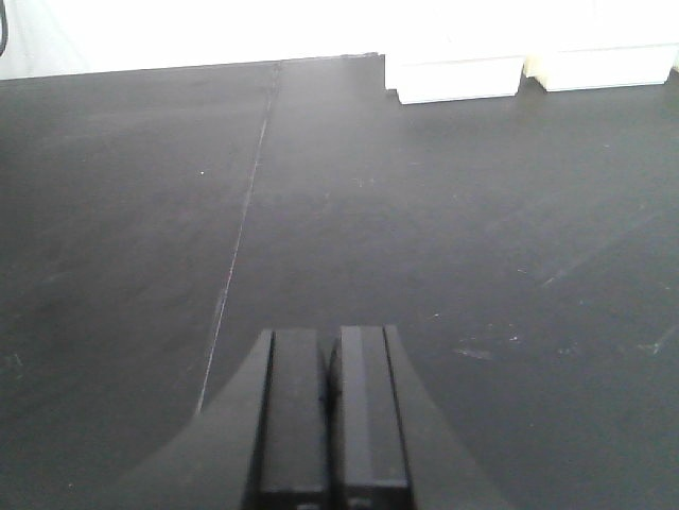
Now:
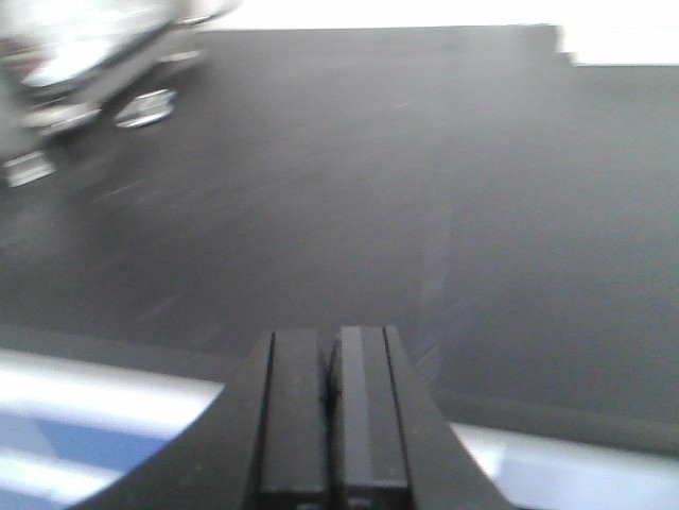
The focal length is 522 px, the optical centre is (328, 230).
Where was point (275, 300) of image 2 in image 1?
out of view
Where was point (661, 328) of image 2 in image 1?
out of view
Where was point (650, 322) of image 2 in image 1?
out of view
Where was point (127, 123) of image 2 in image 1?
out of view
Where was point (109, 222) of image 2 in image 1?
out of view
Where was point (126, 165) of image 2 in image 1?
out of view
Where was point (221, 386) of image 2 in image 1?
out of view
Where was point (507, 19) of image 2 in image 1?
[338, 47]
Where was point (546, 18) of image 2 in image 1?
[378, 43]
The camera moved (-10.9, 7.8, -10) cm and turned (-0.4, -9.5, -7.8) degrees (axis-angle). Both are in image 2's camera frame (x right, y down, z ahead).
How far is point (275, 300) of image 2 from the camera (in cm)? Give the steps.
Same point in image 1: out of view, so can't triangulate
Estimated depth ≈ 34.1 cm
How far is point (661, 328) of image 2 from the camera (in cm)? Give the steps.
Same point in image 1: out of view, so can't triangulate
Estimated depth ≈ 29.3 cm
